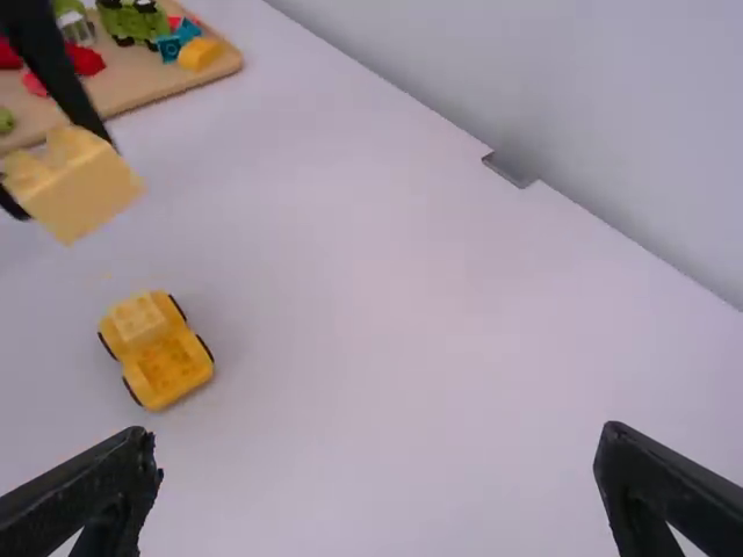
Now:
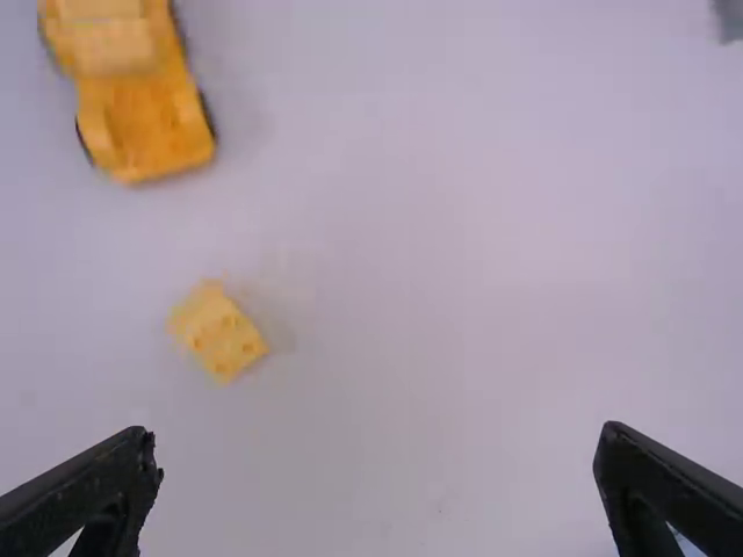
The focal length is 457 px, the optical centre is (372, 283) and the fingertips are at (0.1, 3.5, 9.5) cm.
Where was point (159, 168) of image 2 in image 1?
[177, 388]
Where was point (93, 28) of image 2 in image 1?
[129, 318]
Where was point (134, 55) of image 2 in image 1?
[153, 324]
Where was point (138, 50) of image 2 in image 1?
[156, 321]
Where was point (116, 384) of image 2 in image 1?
out of view
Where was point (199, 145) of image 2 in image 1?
[201, 366]
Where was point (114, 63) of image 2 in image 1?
[141, 332]
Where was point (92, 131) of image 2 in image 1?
[133, 379]
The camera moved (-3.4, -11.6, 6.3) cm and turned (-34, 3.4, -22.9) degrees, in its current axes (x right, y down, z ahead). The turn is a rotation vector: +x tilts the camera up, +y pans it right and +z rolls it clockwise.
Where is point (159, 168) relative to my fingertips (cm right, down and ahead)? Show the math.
Same point in image 1: (177, 388)
Lens distortion: small
Without the rotation = (177, 388) rotated by (34, -3.4, 22.9) degrees = (153, 7)
Disparity in y = 7 − 168 = -161 px
Pixels from centre = 7 − 283 = -276 px
Depth = (focal length × move down − pixels from centre × move ahead) / disparity = (457 × (-11.6) − (-276) × 6.3) / (-161) = (-5301.2 − (-1738.8)) / (-161) = -3562.4 / (-161) = 22.1 cm
Right of the camera = (x − centre x) × depth / focal length = (159 − 372) × 22.1 / 457 = -10.3 cm
Down from the camera = (y − centre y) × depth / focal length = (168 − 283) × 22.1 / 457 = -5.6 cm
From the fingertips = (right, down, depth) − fingertips = (-10.3, -5.6, 22.1) − (0.1, 3.5, 9.5) = (-10.4, -9.1, 12.6) cm
If I closed now, would that point be between the fingertips? no
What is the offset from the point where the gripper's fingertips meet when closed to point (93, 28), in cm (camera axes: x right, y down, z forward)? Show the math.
Same point in image 1: (129, 318)
Lens distortion: small
Without the rotation = (129, 318) rotated by (34, -3.4, 22.9) degrees = (103, -117)
Disparity in y = -117 − 28 = -145 px
Pixels from centre = -117 − 283 = -400 px
Depth = (focal length × move down − pixels from centre × move ahead) / disparity = (457 × (-11.6) − (-400) × 6.3) / (-145) = (-5301.2 − (-2520)) / (-145) = -2781.2 / (-145) = 19.2 cm
Right of the camera ≈ -11.9 cm
Down from the camera ≈ -10.9 cm
From the fingertips = (right, down, depth) − fingertips = (-11.9, -10.9, 19.2) − (0.1, 3.5, 9.5) = (-12.0, -14.4, 9.7) cm
If I closed now, would that point be between the fingertips? no
